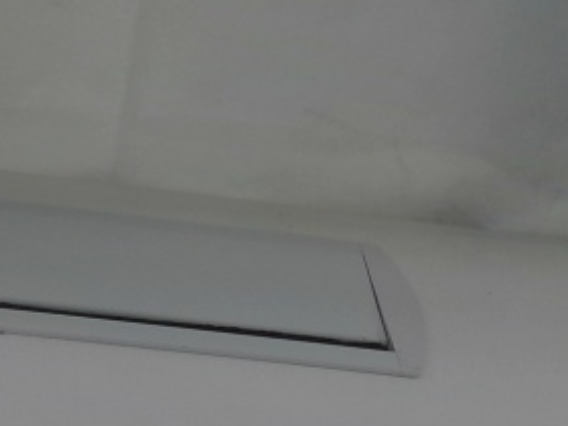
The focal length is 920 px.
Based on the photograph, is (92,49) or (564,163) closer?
(92,49)

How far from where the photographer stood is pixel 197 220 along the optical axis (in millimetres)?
541

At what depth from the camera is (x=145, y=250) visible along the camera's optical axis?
50.1cm

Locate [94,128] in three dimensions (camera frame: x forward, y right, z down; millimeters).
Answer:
(537, -112, -50)

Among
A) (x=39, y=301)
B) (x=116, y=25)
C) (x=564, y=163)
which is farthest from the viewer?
(x=564, y=163)

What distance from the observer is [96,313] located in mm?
443

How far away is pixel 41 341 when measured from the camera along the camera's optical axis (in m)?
0.41

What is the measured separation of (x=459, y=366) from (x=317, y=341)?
0.07m

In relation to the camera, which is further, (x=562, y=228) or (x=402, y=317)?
(x=562, y=228)

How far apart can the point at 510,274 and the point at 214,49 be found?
8.57 inches

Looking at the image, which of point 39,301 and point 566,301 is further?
point 566,301

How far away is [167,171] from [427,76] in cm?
16.2

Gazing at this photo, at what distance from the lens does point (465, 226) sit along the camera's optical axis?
59.3cm

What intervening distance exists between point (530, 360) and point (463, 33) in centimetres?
17.8

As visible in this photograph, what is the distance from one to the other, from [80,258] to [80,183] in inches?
3.43

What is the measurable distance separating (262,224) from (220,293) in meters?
0.08

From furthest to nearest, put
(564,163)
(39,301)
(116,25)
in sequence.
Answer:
1. (564,163)
2. (116,25)
3. (39,301)

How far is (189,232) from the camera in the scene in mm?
525

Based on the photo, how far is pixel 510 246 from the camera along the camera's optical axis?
0.58 m

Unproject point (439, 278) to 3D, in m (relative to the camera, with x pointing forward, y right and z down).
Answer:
(0.539, 0.089, 0.038)

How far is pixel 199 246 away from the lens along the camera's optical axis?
1.685 feet

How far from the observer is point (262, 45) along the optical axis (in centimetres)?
51.6

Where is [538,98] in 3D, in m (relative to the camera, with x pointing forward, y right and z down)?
(0.546, 0.145, -0.066)
